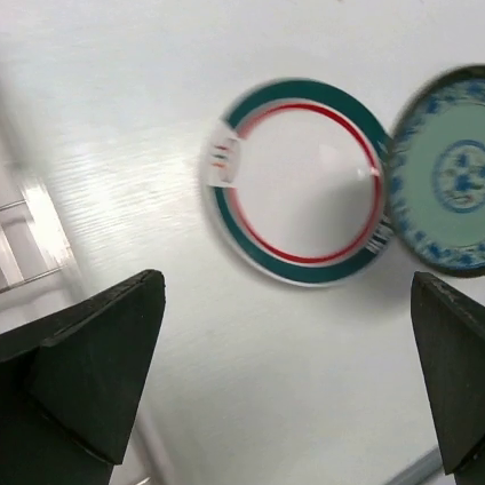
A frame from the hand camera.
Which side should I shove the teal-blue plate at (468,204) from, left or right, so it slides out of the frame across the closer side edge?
left

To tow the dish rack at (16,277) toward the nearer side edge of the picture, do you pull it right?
no

